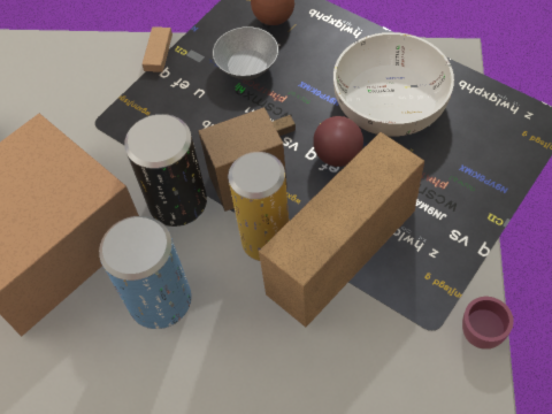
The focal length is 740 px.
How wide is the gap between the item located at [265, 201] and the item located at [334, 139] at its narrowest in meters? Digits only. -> 0.083
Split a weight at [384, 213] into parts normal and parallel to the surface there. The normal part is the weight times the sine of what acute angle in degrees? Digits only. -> 0
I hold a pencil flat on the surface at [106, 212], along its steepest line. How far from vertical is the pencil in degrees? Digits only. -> 1
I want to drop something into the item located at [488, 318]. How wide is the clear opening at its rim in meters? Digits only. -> 0.039
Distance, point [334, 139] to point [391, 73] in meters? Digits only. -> 0.162
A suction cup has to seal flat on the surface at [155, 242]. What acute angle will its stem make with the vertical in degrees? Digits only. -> 0
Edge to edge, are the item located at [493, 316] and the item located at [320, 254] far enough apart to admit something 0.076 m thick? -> yes
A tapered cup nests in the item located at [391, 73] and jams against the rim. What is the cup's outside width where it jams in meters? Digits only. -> 0.134
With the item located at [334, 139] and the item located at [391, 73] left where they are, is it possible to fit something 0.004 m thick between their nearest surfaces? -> yes
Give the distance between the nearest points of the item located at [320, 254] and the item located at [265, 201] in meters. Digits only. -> 0.016
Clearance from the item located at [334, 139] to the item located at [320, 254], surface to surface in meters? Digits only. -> 0.029
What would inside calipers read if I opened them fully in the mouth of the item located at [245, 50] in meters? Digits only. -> 0.079
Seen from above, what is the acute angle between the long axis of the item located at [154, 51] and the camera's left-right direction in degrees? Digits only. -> 83
